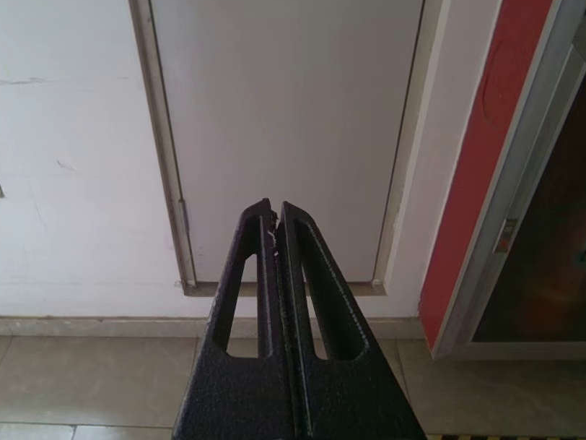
How far back from the lens is the spot at x=50, y=29? I need it in inches. Approx. 32.7 inches.
the depth at the spot at x=80, y=190? I need it in inches. Approx. 41.2 inches.
From this vantage point, how far off is the spot at x=353, y=248? I need it in inches. Approx. 49.1 inches.
How far is the spot at x=50, y=29 away from the spot at x=353, y=248? I need it in inches. Approx. 33.3 inches.
How far back from the lens is the spot at x=445, y=329? I need it in inches. Approx. 44.0 inches.
Compute the depth of the spot at x=243, y=130 in camera coordinates. I need it in inches. Approx. 40.1 inches.
how far apart the spot at x=3, y=172 and the spot at x=445, y=329
I need it in inches. Approx. 42.3 inches.
